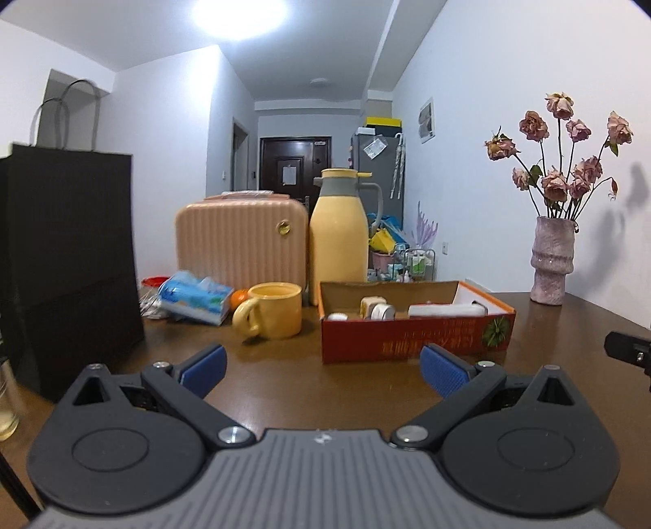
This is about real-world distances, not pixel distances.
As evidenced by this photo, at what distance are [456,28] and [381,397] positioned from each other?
2.21 metres

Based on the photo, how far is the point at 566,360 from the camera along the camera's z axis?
0.38 meters

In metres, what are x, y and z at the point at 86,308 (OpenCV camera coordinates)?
(-0.339, 0.052, 0.333)

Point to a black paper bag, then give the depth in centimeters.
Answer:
(68, 252), 29.9 centimeters

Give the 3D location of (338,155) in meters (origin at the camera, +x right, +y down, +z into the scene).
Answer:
(0.223, -1.870, 4.660)

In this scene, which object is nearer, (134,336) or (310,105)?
(134,336)

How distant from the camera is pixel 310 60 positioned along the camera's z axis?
2.94m

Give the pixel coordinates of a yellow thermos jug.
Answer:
(339, 238)

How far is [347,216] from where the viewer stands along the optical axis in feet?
2.15

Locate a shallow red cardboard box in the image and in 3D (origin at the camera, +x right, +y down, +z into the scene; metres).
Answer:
[411,339], at (0.128, 0.100, 0.426)

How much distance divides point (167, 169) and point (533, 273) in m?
3.04

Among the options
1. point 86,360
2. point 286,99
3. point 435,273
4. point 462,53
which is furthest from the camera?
point 286,99

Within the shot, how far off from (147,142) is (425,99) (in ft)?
8.84

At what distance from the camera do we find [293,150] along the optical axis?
4.66 m

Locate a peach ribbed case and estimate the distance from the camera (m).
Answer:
(240, 241), 0.640 m

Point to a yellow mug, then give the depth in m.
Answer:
(271, 311), 0.500 m

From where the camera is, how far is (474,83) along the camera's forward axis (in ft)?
4.45

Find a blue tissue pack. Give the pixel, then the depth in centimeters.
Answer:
(195, 299), 54.0 centimeters

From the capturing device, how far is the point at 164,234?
106.92 inches

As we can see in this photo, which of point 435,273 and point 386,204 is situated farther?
point 386,204

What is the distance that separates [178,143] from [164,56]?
114.4 cm

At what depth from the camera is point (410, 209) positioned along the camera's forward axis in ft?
9.44

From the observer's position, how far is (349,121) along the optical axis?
452.1cm
